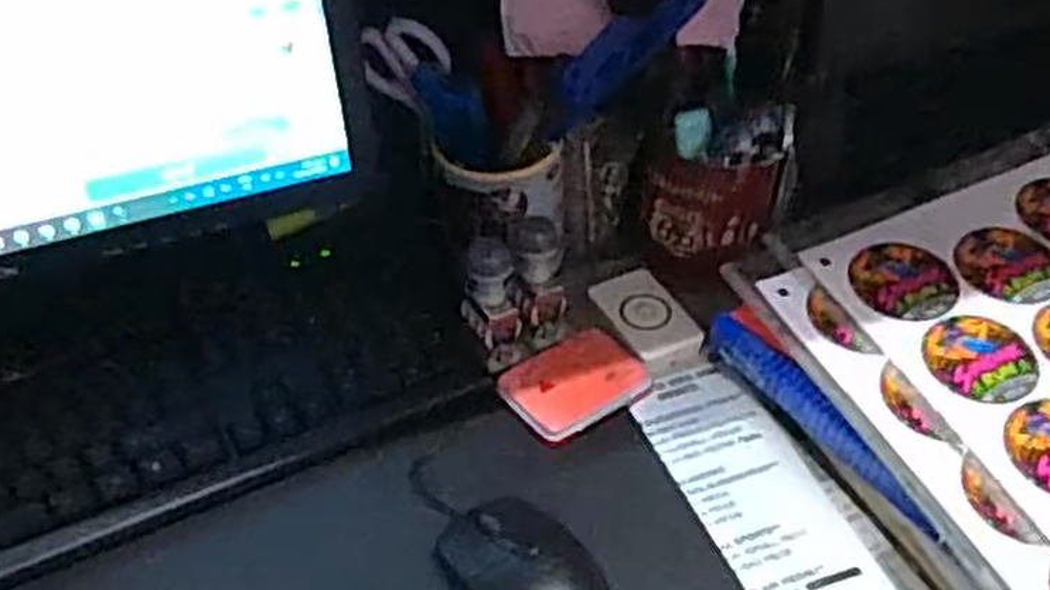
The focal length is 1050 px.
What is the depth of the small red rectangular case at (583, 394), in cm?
62.1
